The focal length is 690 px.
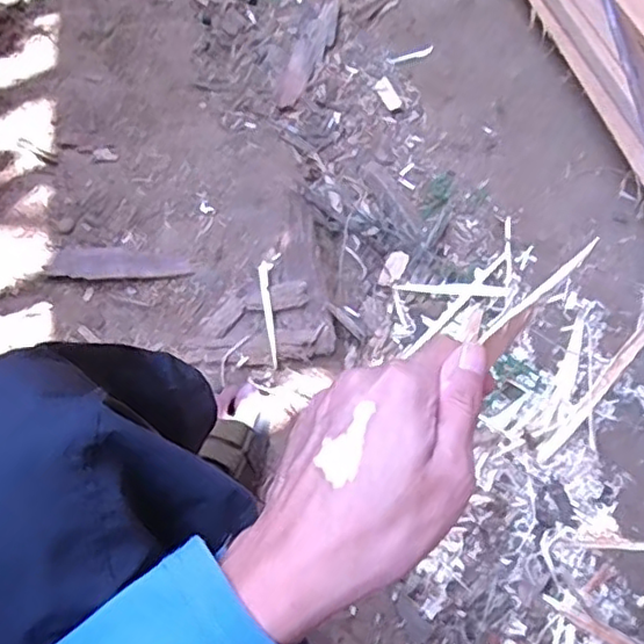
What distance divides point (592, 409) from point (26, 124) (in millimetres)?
899

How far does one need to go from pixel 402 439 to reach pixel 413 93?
974mm

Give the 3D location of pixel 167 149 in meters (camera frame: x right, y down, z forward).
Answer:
(-0.237, -0.266, 1.060)

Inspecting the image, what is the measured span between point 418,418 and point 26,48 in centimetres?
110.1

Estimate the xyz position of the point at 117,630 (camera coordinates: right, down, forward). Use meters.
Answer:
(-0.083, 0.125, 0.283)

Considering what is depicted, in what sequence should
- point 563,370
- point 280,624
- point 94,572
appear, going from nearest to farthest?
point 280,624, point 94,572, point 563,370

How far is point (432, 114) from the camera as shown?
44.20 inches

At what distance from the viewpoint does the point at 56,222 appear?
95.8 cm

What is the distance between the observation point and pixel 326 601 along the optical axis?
0.888ft

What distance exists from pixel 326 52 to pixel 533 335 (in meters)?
0.628

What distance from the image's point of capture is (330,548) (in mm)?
273

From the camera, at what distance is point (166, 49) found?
119.0cm

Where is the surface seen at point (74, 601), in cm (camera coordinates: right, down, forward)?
(-10.4, 11.8, 29.4)

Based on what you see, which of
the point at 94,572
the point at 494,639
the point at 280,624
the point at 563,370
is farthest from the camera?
the point at 563,370

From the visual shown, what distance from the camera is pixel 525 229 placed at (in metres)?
0.966

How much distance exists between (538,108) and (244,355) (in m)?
0.570

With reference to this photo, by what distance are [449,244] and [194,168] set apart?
0.394 meters

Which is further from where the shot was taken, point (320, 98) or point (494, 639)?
point (320, 98)

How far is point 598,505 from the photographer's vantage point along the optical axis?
31.38 inches

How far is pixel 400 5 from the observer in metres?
1.218

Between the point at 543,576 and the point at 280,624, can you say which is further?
the point at 543,576

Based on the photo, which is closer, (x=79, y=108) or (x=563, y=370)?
(x=563, y=370)

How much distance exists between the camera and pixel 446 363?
31.7cm
